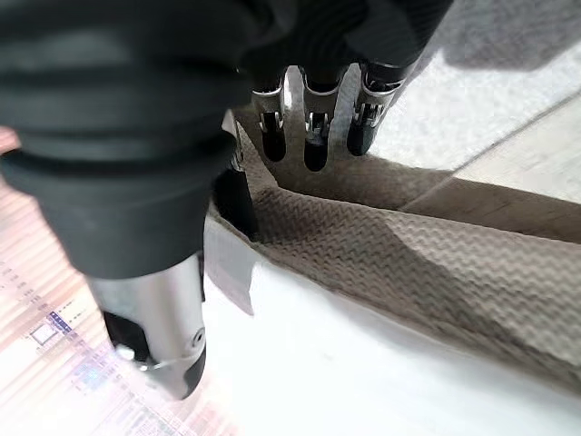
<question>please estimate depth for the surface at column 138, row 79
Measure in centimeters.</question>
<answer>4.4 centimeters</answer>
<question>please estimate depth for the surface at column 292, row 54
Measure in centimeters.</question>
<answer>7.4 centimeters</answer>
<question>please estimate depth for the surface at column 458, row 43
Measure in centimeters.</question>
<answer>12.0 centimeters</answer>
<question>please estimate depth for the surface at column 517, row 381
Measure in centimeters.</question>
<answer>8.1 centimeters</answer>
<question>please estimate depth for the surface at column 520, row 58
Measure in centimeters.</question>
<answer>11.2 centimeters</answer>
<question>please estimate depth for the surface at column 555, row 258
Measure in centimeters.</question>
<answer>10.1 centimeters</answer>
